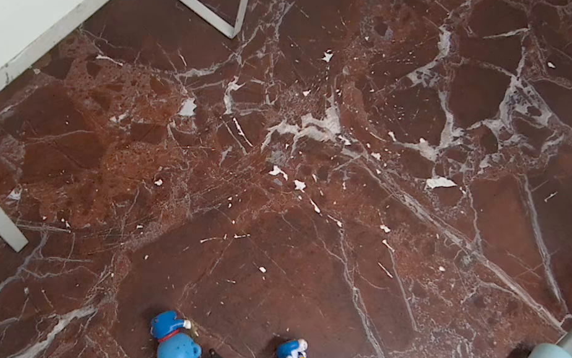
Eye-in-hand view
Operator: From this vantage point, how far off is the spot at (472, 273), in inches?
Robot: 16.1
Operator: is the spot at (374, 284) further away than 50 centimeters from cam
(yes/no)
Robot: no
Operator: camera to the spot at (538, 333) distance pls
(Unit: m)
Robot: 0.403
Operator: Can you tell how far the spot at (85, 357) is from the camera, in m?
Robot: 0.281
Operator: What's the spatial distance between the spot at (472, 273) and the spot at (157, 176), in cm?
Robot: 28.5
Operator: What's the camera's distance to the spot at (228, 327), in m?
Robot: 0.324
